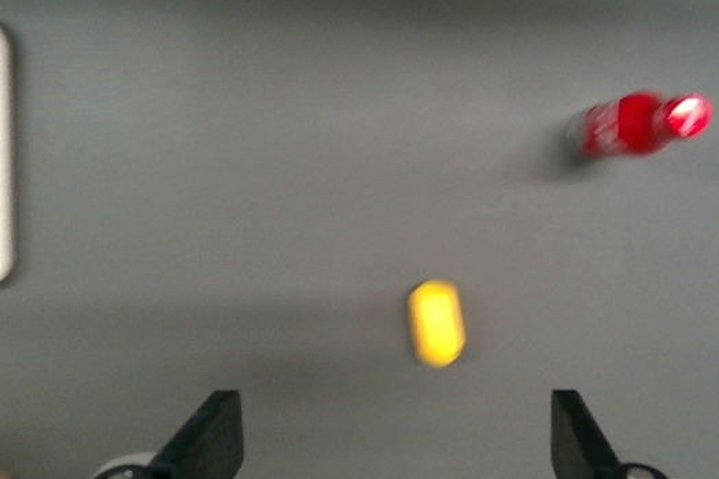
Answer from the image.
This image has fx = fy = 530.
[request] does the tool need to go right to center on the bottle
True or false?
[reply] true
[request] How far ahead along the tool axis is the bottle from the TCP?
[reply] ~24.2 centimeters
